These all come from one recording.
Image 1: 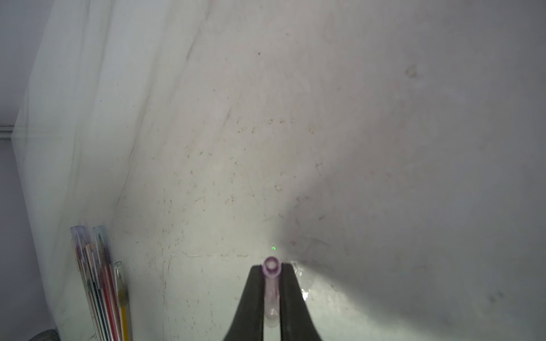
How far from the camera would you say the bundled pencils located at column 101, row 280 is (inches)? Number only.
9.7
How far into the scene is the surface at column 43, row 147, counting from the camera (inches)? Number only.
13.9
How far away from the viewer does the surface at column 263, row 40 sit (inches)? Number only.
4.0
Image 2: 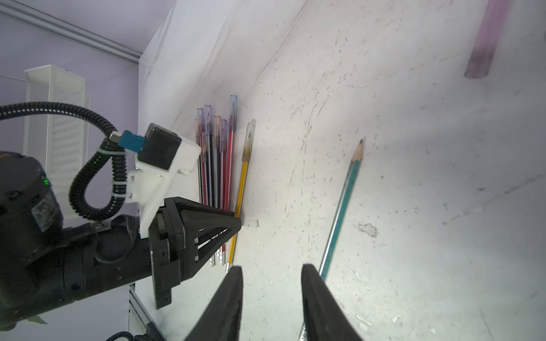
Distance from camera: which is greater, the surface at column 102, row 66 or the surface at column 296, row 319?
surface at column 102, row 66
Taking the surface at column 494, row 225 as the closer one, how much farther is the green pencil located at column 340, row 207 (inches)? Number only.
2.2
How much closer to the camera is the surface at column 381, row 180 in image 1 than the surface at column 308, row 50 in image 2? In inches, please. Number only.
4.6
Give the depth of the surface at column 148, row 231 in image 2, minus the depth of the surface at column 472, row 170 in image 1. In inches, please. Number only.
4.3
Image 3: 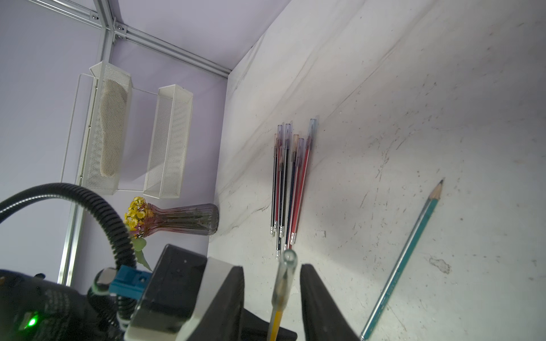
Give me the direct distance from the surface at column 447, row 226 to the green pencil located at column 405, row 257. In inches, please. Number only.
1.7
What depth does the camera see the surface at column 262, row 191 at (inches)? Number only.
17.0
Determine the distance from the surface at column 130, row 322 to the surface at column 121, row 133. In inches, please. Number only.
23.3
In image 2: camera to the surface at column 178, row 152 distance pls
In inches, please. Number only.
6.8
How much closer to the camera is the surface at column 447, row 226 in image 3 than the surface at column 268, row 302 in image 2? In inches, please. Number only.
2.3
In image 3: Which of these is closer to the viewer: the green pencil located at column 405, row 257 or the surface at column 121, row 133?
green pencil located at column 405, row 257
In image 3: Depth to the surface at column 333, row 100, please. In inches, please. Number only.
11.3
